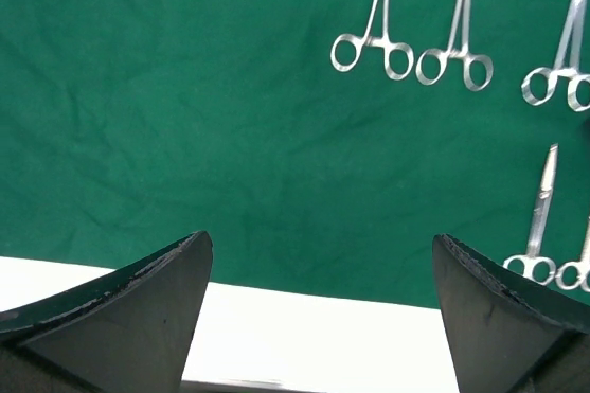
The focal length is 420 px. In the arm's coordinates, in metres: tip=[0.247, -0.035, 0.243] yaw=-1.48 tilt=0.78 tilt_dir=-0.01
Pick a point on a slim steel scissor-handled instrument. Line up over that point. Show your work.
Slim steel scissor-handled instrument: pixel (531, 257)
Spot straight below the gripper: (309, 185)
Error right in the picture ≈ 0.212 m
Error up in the picture ≈ -0.072 m
Picture right, in the arm's axes = (cos(yaw), sin(yaw)) = (cos(-1.48), sin(-1.48)) = (0.091, -0.996)
Picture up, in the arm's axes = (-sin(yaw), cos(yaw)) = (0.996, 0.091)
Move = error right * picture right + error up * picture up = 0.212 * (0.091, -0.996) + (-0.072) * (0.996, 0.091) = (-0.052, -0.218) m
New position = tip + move = (0.247, -0.035) + (-0.052, -0.218) = (0.195, -0.253) m
Length of the move = sqrt((-0.052)^2 + (-0.218)^2) = 0.224 m
Lined up before moving (within 0.02 m)? 0.224 >= 0.02, so no
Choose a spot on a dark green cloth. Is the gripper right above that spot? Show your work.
Dark green cloth: pixel (175, 101)
Spot straight below the gripper: (309, 185)
Error right in the picture ≈ -0.113 m
Error up in the picture ≈ 0.073 m
Picture right, in the arm's axes = (cos(yaw), sin(yaw)) = (cos(-1.48), sin(-1.48)) = (0.091, -0.996)
Picture up, in the arm's axes = (-sin(yaw), cos(yaw)) = (0.996, 0.091)
Move = error right * picture right + error up * picture up = -0.113 * (0.091, -0.996) + 0.073 * (0.996, 0.091) = (0.062, 0.119) m
New position = tip + move = (0.247, -0.035) + (0.062, 0.119) = (0.309, 0.084) m
Length of the move = sqrt(0.062^2 + 0.119^2) = 0.134 m
Lined up (within 0.02 m)? 0.134 >= 0.02, so no
